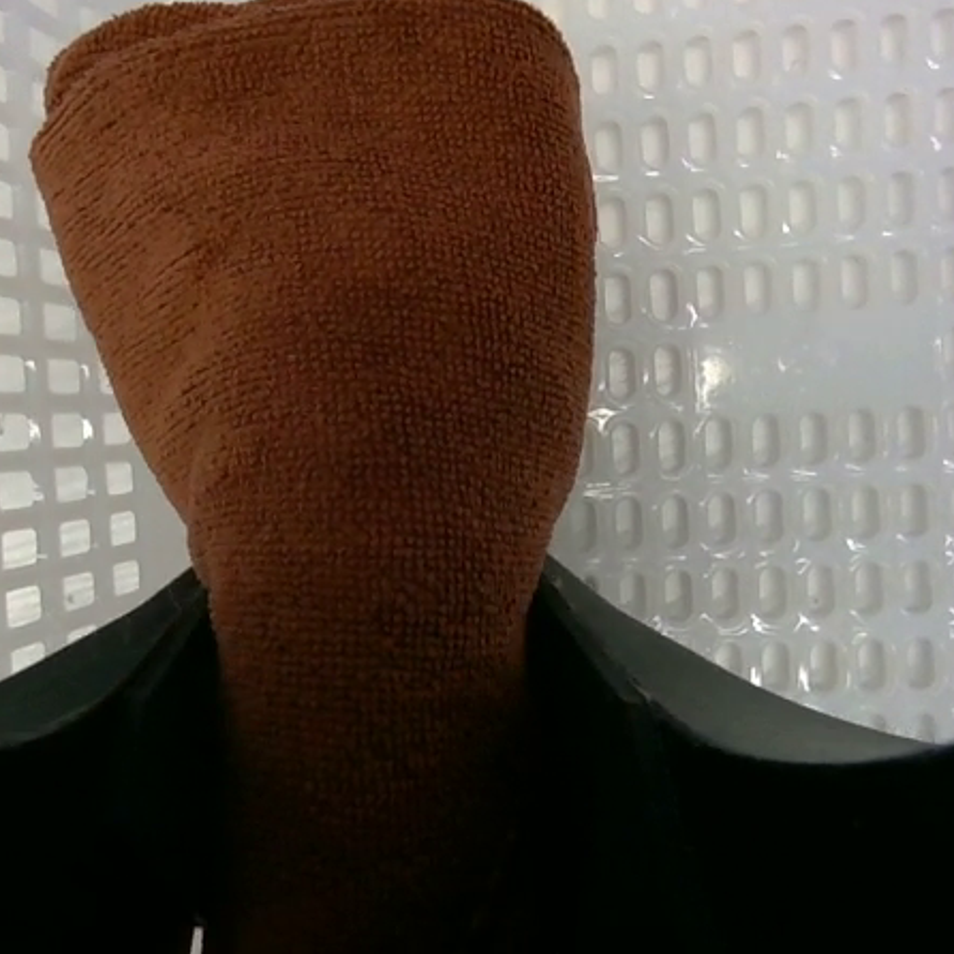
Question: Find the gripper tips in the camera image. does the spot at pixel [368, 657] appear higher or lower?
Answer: lower

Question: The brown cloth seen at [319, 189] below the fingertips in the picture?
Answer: no

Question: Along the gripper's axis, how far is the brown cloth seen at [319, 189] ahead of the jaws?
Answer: roughly 1.1 cm

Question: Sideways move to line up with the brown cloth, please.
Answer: left: 0.7 cm

